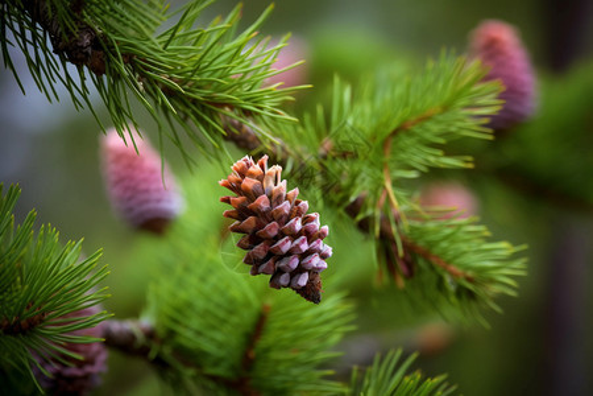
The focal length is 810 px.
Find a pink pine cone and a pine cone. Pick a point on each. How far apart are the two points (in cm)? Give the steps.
Pink pine cone: pixel (506, 70), depth ≈ 39.8 cm
Pine cone: pixel (276, 229), depth ≈ 23.7 cm
Offset across the image ≈ 13.0 cm
Depth offset = 39.8 - 23.7 = 16.1 cm
Distance = sqrt(offset across the image^2 + depth offset^2) = sqrt(13.0^2 + 16.1^2) = 20.7 cm
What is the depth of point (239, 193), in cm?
24.0
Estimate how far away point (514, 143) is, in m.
0.436
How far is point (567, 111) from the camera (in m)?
0.455
